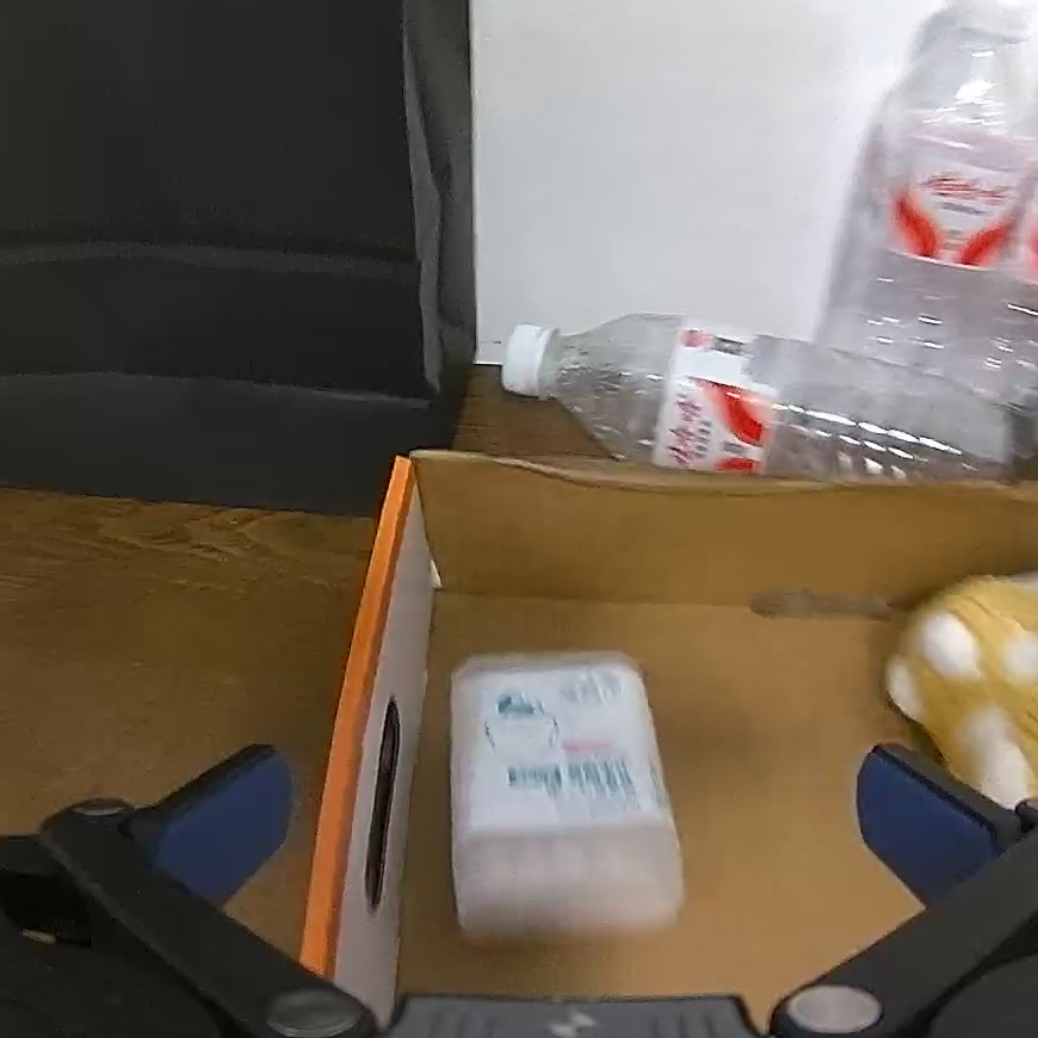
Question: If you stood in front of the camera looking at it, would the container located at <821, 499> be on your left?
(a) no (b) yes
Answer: (b)

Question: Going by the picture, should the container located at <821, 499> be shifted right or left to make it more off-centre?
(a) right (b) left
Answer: (a)

